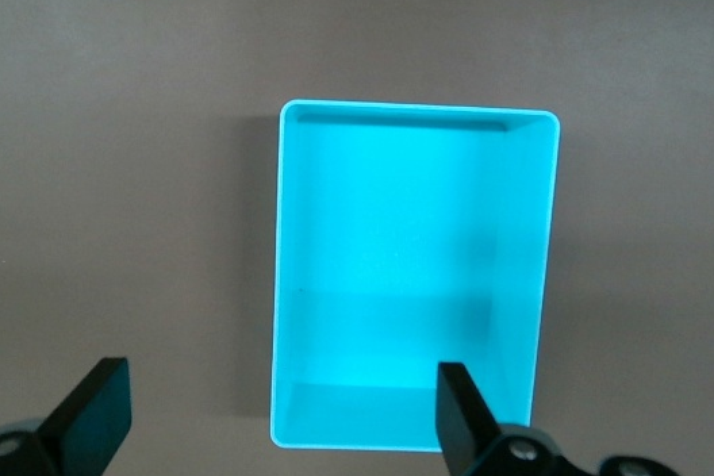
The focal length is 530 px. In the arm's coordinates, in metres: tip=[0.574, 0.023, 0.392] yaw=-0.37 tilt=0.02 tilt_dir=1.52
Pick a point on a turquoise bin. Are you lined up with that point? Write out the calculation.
Turquoise bin: pixel (414, 207)
Where the gripper would land: (311, 202)
Error right in the picture ≈ 0.110 m
Error up in the picture ≈ -0.007 m
Picture right, in the arm's axes = (cos(yaw), sin(yaw)) = (cos(-0.37), sin(-0.37)) = (0.932, -0.362)
Picture up, in the arm's axes = (-sin(yaw), cos(yaw)) = (0.362, 0.932)
Move = error right * picture right + error up * picture up = 0.110 * (0.932, -0.362) + (-0.007) * (0.362, 0.932) = (0.100, -0.046) m
Goal = tip + move = (0.574, 0.023) + (0.100, -0.046) = (0.674, -0.023) m
Length of the move = sqrt(0.100^2 + (-0.046)^2) = 0.110 m
Lined up (within 0.02 m)? 0.110 >= 0.02, so no
